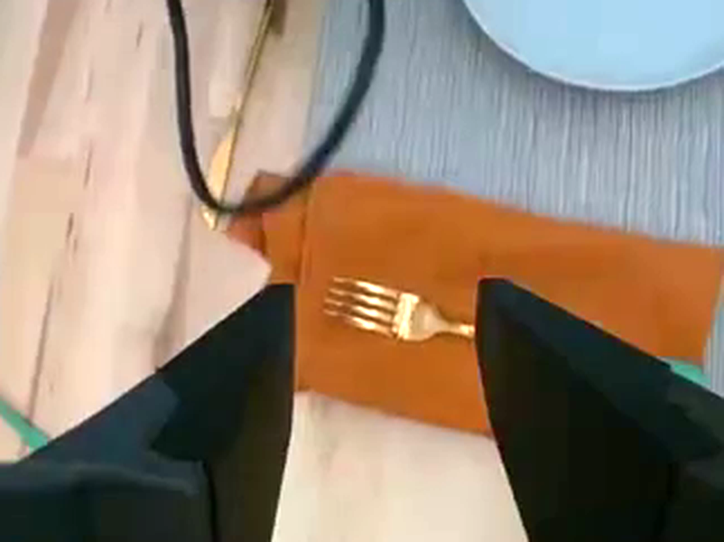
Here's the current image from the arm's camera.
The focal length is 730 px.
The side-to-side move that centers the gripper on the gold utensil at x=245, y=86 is 6.1cm left.
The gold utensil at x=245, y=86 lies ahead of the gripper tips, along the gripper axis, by 37.1cm.
